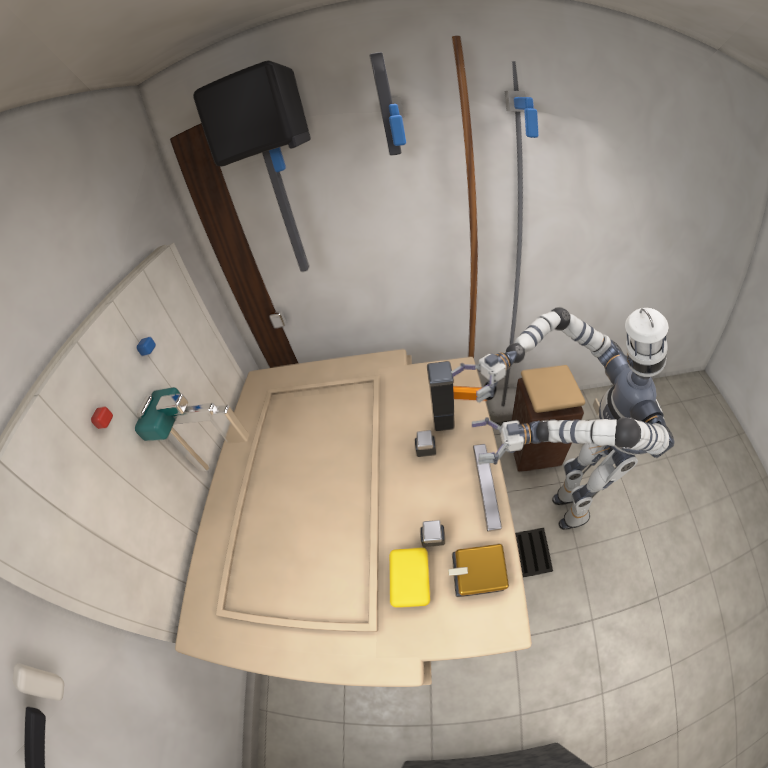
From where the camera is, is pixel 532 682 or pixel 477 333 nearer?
pixel 532 682

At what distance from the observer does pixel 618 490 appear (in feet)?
5.910

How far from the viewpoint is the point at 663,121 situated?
3.263ft

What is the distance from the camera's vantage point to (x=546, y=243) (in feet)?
5.294

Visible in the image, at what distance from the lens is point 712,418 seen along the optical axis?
1911mm

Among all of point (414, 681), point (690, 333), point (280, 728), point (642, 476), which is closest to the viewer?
point (414, 681)

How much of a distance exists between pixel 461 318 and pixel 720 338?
2468 millimetres

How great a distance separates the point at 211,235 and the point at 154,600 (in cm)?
170.9

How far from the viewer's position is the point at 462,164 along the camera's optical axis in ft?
4.427

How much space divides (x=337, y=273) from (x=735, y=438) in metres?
3.244

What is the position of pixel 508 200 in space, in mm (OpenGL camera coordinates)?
(613, 904, -1463)

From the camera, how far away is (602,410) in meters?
1.210

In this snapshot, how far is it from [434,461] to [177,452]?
1.011 metres

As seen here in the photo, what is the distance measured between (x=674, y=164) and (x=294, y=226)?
6.829 feet

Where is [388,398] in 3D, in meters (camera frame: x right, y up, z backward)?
(0.020, -0.063, -1.501)

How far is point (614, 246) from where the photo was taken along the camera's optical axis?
1.576 m

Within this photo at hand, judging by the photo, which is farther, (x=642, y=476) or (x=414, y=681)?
(x=642, y=476)

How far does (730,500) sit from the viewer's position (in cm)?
144.7

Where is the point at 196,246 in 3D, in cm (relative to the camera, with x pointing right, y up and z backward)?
(-102.3, 75.0, -159.3)

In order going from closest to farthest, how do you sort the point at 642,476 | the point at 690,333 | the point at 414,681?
the point at 414,681
the point at 642,476
the point at 690,333

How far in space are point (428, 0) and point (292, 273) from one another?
5.090 ft

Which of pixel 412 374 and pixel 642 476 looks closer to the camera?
pixel 412 374

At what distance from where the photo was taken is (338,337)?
2.088 meters
